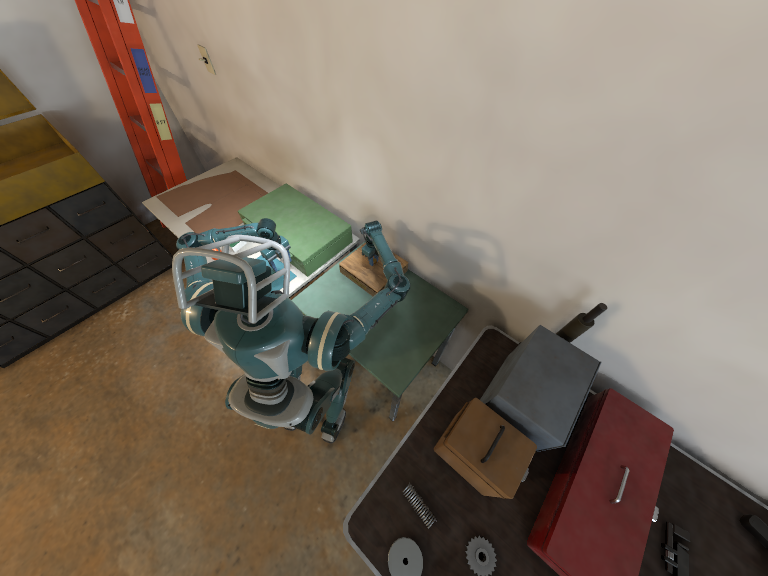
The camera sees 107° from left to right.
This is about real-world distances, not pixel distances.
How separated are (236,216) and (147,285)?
121.8 centimetres

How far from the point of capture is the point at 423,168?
0.992m

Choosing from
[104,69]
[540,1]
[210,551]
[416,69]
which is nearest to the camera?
[540,1]

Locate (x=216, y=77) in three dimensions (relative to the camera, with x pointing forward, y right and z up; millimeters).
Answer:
(1529, -902, 1133)

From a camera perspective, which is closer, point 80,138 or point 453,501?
point 453,501

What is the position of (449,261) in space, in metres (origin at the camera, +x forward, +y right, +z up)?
(1.212, 0.279, 0.113)

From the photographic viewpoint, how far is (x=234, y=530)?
1413 mm

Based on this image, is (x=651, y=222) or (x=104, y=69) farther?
(x=104, y=69)

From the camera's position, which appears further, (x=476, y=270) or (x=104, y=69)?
(x=104, y=69)

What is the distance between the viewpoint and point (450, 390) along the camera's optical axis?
1.092m

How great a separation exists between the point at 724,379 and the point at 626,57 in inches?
33.74

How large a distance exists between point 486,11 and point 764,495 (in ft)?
5.372

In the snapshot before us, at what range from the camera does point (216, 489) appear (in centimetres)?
150.5

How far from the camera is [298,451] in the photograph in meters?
1.610

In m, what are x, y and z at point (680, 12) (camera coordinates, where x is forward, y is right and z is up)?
(0.455, 0.475, 0.442)

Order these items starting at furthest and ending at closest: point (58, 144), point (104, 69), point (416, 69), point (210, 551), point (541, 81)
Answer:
point (58, 144) > point (104, 69) > point (210, 551) > point (416, 69) > point (541, 81)

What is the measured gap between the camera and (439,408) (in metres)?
1.055

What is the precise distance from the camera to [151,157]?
2.174 metres

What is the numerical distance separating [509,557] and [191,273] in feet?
3.836

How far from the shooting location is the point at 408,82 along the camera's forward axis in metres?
0.831

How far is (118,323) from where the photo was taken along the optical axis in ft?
6.705

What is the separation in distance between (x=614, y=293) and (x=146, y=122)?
2475 mm

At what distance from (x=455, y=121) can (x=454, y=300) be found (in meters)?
0.769
